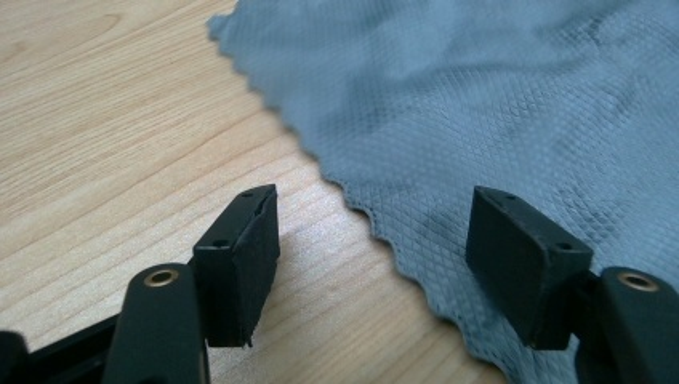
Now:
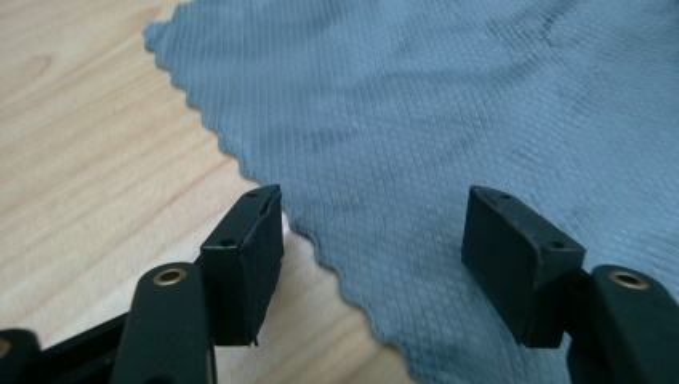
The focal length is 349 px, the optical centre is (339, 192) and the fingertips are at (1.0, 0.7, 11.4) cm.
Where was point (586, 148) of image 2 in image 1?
[626, 146]
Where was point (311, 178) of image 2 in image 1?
[366, 158]
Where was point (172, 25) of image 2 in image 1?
[233, 17]
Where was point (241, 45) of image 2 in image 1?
[298, 38]
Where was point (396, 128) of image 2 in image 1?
[445, 113]
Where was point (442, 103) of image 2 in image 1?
[491, 92]
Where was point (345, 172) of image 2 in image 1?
[396, 150]
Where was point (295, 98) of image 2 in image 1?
[351, 86]
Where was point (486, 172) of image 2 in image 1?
[532, 161]
